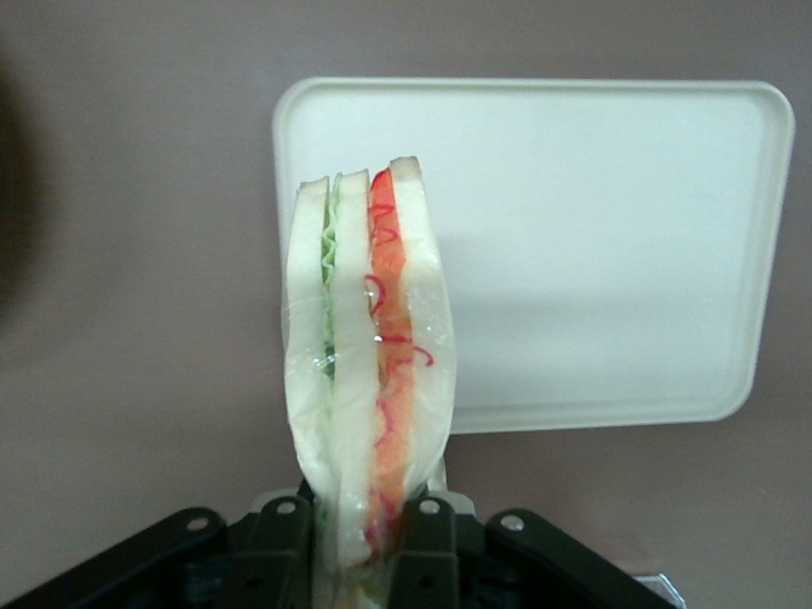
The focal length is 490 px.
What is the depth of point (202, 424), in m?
0.389
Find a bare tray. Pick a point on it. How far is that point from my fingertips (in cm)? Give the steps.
Where the fingertips would meet: pixel (372, 468), depth: about 16.3 cm
Bare tray: pixel (595, 242), depth: about 38.1 cm
Ahead = object depth - fingertip depth = 38.1 - 16.3 = 21.8 cm
Right of the fingertips: about 15.7 cm
Down from the fingertips: about -10.5 cm
Total distance = sqrt(ahead^2 + right^2 + down^2) = sqrt(21.8^2 + 15.7^2 + (-10.5)^2) = 28.8 cm
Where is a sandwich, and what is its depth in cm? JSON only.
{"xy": [368, 357], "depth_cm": 13.9}
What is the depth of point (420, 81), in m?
0.343
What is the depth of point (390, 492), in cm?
11.7
